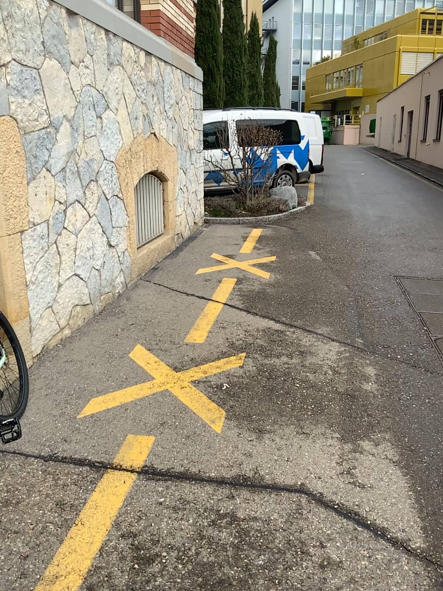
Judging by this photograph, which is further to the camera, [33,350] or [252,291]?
[252,291]

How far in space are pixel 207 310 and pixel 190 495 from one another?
2296mm

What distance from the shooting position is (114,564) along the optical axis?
1902 mm

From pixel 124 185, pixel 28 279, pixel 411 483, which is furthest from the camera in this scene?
pixel 124 185

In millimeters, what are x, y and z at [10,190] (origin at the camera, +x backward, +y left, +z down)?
(-3076, 1243, -619)

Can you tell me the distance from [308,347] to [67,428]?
1805mm

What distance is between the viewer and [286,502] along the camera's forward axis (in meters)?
2.23

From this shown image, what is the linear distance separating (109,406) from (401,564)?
5.48ft

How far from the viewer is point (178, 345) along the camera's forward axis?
3804 mm

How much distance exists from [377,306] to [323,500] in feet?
8.94

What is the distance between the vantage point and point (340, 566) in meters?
1.92

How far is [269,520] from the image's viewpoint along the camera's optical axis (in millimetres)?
2133

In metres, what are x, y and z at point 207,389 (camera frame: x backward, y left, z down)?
(-3.16, 0.08, 0.57)

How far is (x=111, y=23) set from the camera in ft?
14.5

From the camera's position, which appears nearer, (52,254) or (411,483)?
(411,483)

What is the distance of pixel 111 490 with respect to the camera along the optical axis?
229cm

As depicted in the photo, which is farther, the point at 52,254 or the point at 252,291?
the point at 252,291

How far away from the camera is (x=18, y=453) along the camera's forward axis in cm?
253

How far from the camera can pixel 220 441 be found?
265cm

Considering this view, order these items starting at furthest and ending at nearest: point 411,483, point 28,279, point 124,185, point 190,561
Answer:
point 124,185, point 28,279, point 411,483, point 190,561

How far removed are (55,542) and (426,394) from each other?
7.20 feet

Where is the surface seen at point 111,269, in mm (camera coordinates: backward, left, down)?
(-4754, 997, -239)

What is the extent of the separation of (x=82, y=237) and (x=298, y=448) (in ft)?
7.85
